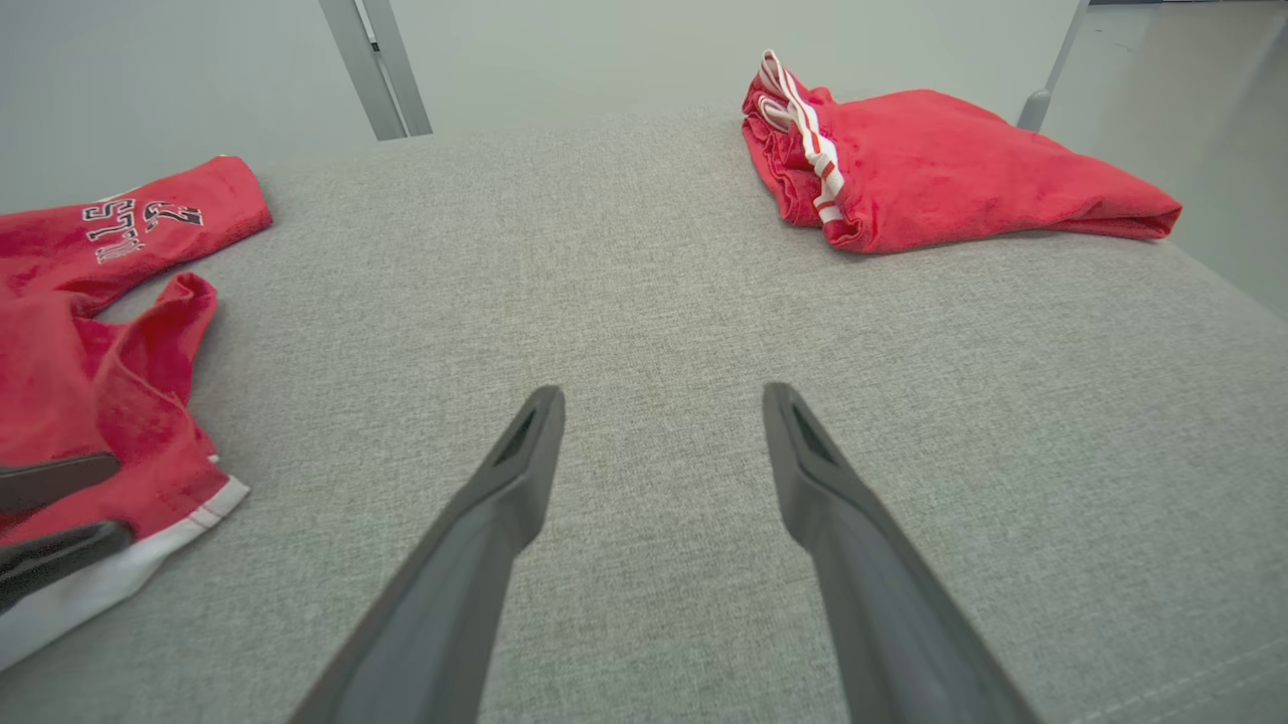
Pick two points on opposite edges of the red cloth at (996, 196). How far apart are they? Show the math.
Actual span ≈ 24.0 cm
Edges: (744, 135), (1161, 237)
Span in the image = √((1161 - 744)² + (237 - 135)²) = 429 px
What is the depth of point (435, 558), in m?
0.07
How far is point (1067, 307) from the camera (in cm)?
21.5
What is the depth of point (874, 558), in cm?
6.8
